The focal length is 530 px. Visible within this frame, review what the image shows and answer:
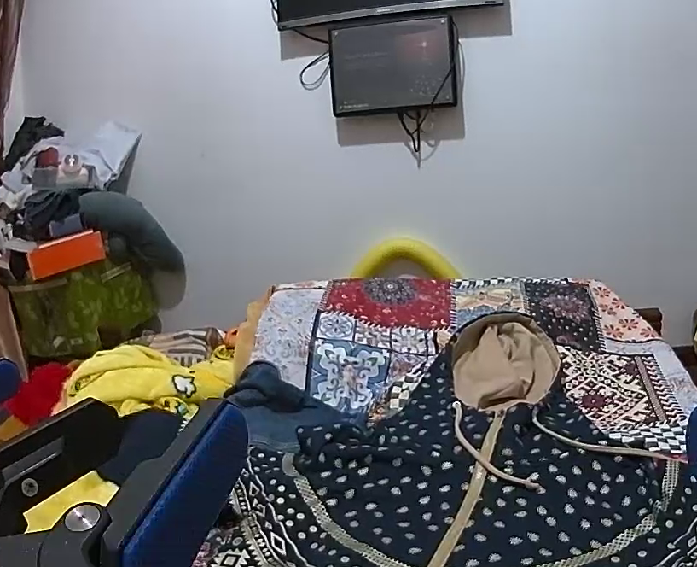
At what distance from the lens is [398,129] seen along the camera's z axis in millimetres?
1614

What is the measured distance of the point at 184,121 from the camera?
180.0 centimetres

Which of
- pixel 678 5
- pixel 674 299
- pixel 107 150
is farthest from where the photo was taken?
pixel 107 150

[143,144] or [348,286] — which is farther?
[143,144]

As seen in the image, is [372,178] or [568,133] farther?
[372,178]

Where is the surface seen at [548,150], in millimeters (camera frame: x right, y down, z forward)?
(610, -412, 1510)

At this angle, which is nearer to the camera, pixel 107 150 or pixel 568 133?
pixel 568 133

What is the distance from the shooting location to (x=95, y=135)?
1869mm

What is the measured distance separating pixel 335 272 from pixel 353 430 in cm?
119.3

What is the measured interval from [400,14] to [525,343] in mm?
1150

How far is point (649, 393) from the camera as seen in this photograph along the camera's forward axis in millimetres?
675

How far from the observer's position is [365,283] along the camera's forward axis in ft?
3.432

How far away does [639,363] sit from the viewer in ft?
2.485

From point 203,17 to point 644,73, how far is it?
1.509 metres

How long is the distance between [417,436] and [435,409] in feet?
0.213

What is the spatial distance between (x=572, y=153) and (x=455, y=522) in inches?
52.74

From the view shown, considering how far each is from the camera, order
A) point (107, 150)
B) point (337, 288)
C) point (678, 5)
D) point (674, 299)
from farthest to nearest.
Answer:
1. point (107, 150)
2. point (674, 299)
3. point (678, 5)
4. point (337, 288)

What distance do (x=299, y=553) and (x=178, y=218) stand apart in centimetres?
163.7

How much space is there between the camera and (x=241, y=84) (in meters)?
1.705

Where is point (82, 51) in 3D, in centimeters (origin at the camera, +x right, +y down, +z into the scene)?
(-115.3, -91.0, 183.9)

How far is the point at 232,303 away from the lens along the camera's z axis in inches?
77.38

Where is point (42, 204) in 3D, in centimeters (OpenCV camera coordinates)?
(-108.5, -25.0, 160.4)

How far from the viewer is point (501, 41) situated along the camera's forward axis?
1446 mm
